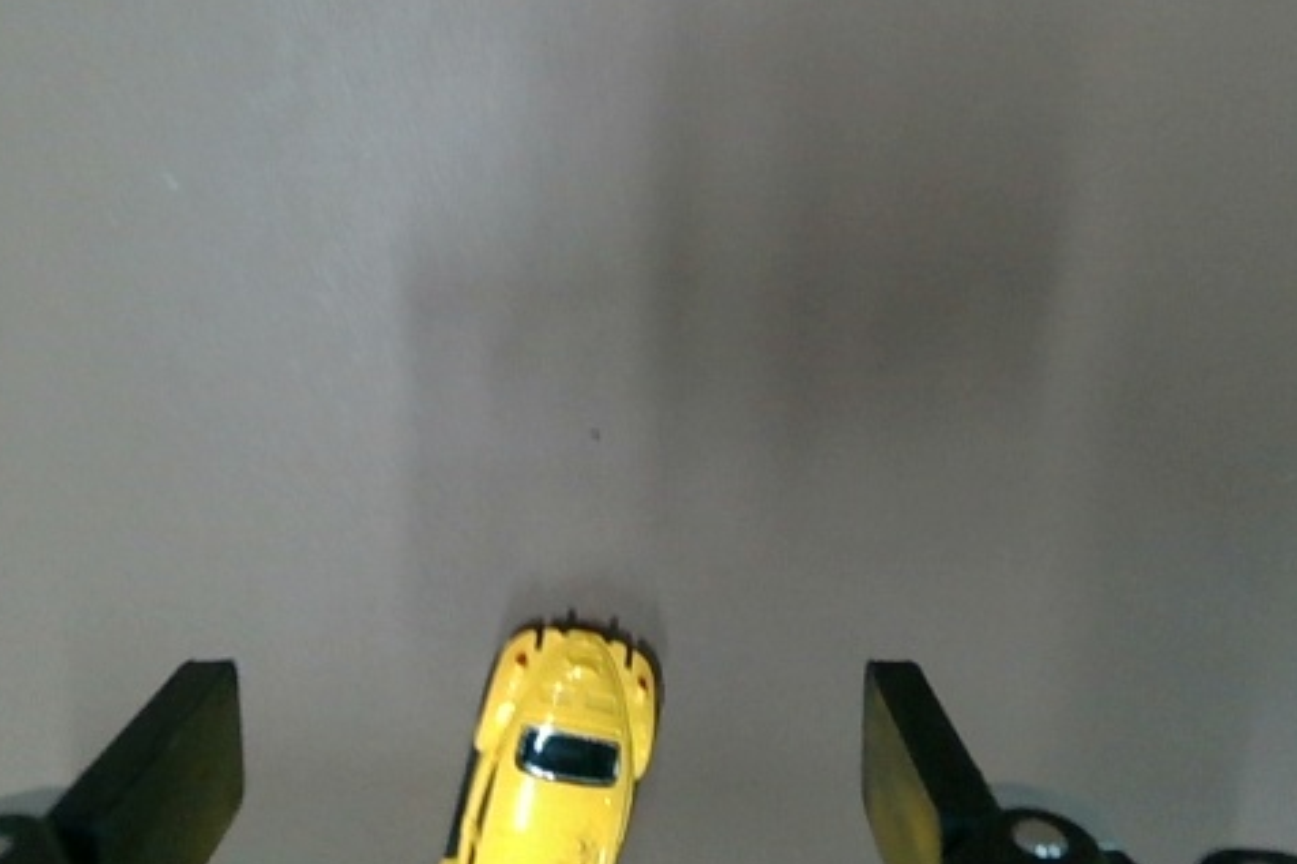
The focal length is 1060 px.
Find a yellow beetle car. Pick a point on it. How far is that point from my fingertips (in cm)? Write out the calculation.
Where the fingertips would meet: at (555, 681), depth: about 16.4 cm
Yellow beetle car: at (549, 816), depth: about 25.7 cm
Forward = object depth - fingertip depth = 25.7 - 16.4 = 9.3 cm
Right of the fingertips: about -0.7 cm
Down from the fingertips: about 6.9 cm
Straight-line distance = sqrt(forward^2 + right^2 + down^2) = sqrt(9.3^2 + (-0.7)^2 + 6.9^2) = 11.6 cm
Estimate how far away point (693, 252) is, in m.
0.272
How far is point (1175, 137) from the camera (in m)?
0.275
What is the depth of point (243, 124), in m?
0.260
